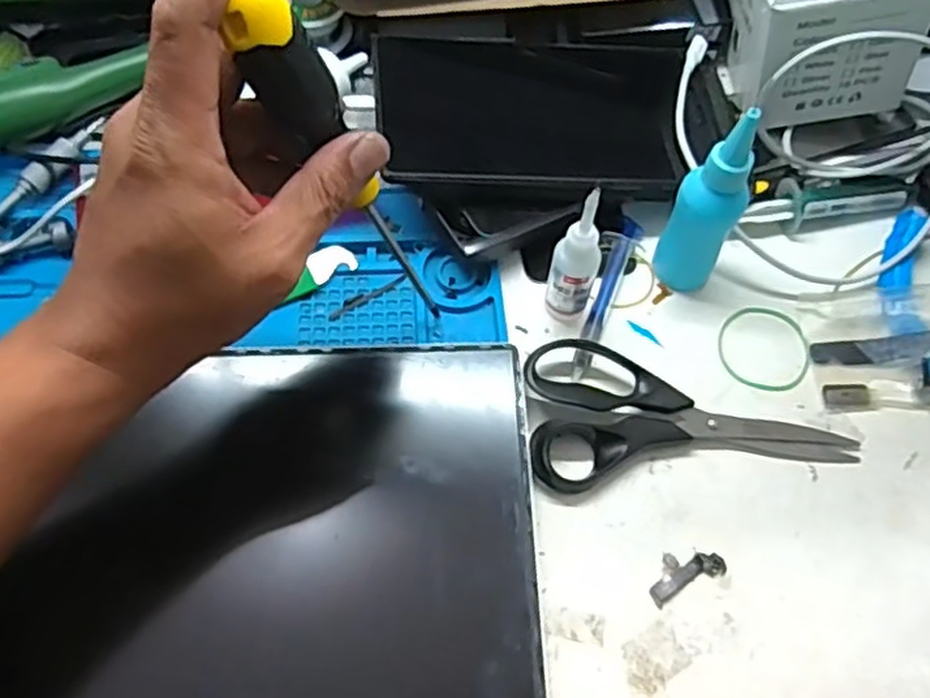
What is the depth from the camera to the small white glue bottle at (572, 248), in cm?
40.4
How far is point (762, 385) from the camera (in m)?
0.435
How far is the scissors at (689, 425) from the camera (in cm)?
40.8
